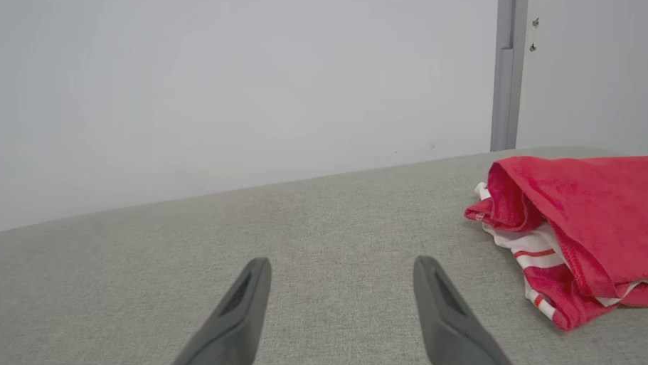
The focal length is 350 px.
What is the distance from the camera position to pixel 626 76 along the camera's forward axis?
626 mm

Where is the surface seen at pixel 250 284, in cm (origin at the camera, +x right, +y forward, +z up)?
(-1.9, 9.1, -2.6)

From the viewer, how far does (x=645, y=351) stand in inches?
7.33

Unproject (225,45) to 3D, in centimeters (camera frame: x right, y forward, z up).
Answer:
(-15.6, 57.4, 21.6)

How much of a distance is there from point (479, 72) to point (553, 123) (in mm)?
218

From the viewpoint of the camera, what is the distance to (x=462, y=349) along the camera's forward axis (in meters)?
0.07

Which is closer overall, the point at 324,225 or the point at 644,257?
the point at 644,257

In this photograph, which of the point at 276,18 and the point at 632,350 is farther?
the point at 276,18

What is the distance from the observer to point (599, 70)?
626 millimetres

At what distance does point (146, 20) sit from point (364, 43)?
33.9 centimetres

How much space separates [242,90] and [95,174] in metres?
0.33

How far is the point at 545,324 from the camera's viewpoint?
21.4cm

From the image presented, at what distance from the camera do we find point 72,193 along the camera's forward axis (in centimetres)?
67.9

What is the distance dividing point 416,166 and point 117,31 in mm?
506

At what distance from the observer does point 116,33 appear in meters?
0.57

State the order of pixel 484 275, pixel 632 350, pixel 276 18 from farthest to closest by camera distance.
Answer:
pixel 276 18 → pixel 484 275 → pixel 632 350

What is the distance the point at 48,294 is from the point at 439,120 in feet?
1.95

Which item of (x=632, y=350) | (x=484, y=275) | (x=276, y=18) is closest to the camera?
(x=632, y=350)

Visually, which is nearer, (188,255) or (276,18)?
(188,255)

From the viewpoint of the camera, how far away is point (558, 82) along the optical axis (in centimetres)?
64.1

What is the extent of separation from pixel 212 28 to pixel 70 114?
297mm

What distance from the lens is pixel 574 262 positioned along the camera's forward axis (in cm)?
21.5

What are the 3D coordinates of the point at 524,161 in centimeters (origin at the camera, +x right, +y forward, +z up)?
(14.8, 25.5, 1.5)
